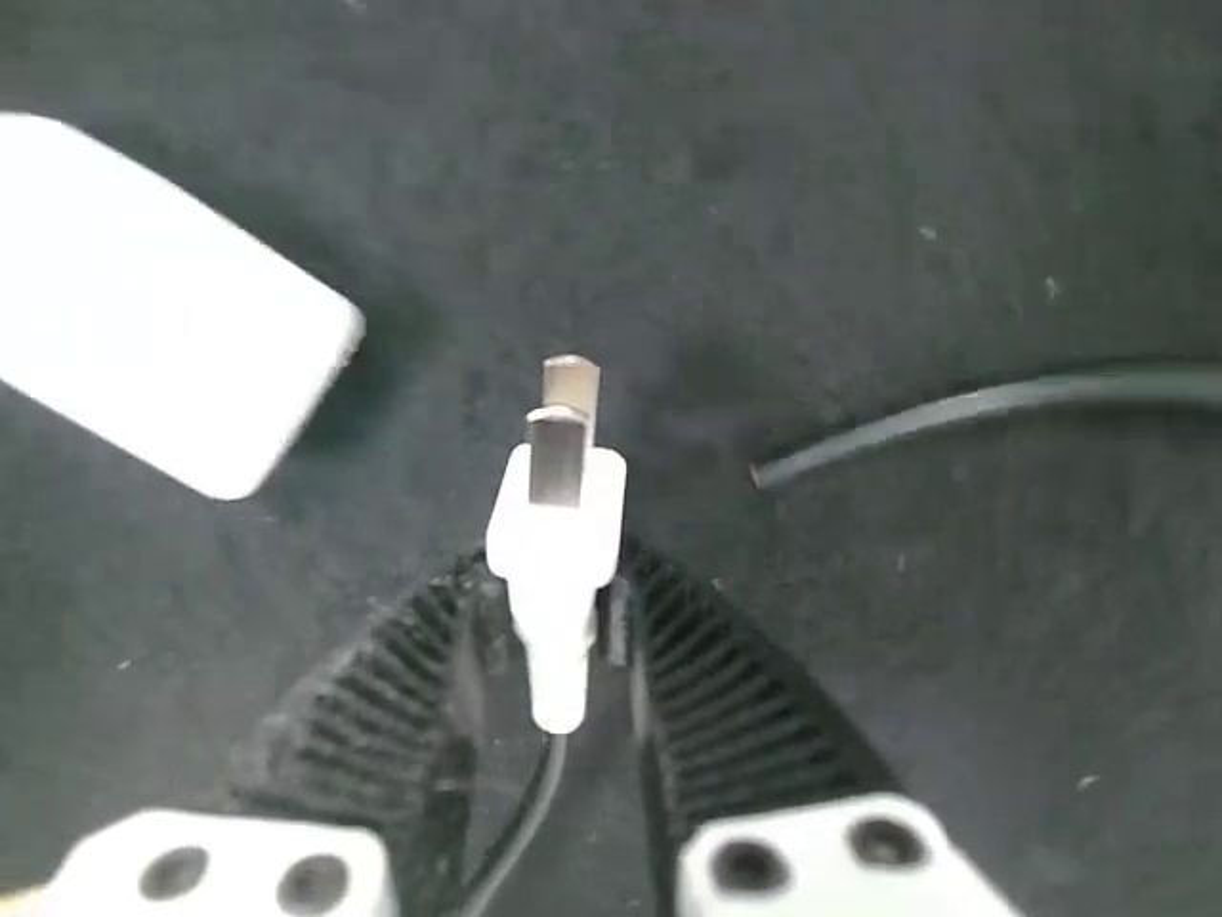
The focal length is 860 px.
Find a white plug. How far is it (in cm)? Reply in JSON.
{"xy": [558, 514], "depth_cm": 11.4}
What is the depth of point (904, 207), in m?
0.12
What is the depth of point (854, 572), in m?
0.14
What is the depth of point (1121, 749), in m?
0.16
